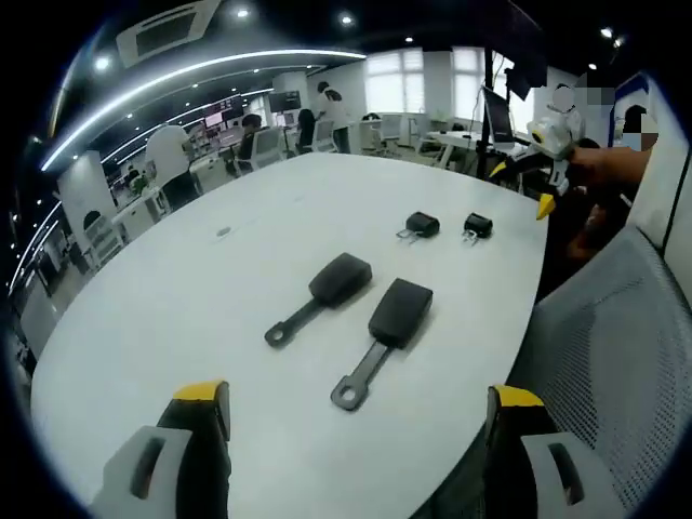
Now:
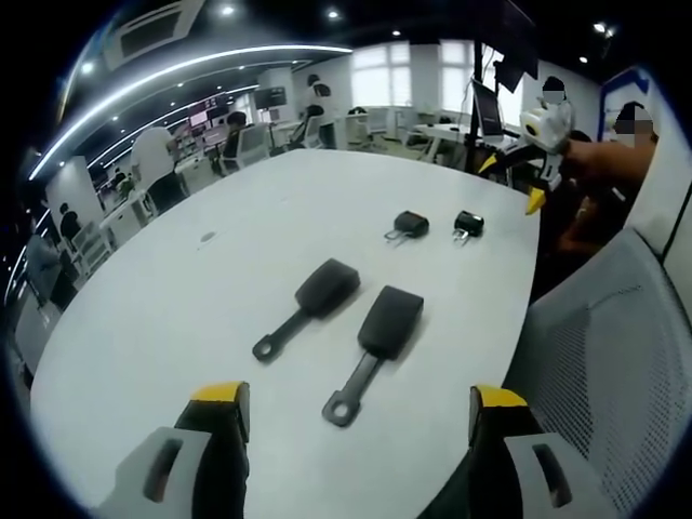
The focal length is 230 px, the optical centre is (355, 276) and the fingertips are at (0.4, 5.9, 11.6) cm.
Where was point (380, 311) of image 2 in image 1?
[390, 303]
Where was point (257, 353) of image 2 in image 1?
[269, 338]
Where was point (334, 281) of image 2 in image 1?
[347, 274]
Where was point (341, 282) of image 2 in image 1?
[353, 275]
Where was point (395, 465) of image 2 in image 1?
[401, 451]
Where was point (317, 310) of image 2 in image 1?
[330, 300]
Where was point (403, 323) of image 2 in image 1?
[413, 314]
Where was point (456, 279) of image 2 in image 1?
[465, 276]
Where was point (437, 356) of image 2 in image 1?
[445, 346]
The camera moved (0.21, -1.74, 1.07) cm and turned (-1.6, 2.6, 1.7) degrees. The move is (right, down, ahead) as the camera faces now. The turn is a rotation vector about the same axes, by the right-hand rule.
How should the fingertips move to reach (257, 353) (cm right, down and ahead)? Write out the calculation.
In image 1: (269, 338)
Lens distortion: too large to triangulate
Depth by eye: about 22.6 cm
Right of the camera: about -10.7 cm
Down from the camera: about 8.4 cm
From the fingertips = (right, down, depth) - fingertips = (-10.7, 8.4, 22.6) - (0.4, 5.9, 11.6) = (-11.1, 2.5, 11.0) cm
Is that point where the fingertips would close? no
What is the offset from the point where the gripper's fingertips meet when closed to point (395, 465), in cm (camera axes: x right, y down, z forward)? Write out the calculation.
In image 1: (401, 451)
Lens distortion: too large to triangulate
Depth by eye: about 14.4 cm
Right of the camera: about 3.4 cm
Down from the camera: about 16.1 cm
From the fingertips = (right, down, depth) - fingertips = (3.4, 16.1, 14.4) - (0.4, 5.9, 11.6) = (3.0, 10.2, 2.8) cm
Is that point where the fingertips would close? no
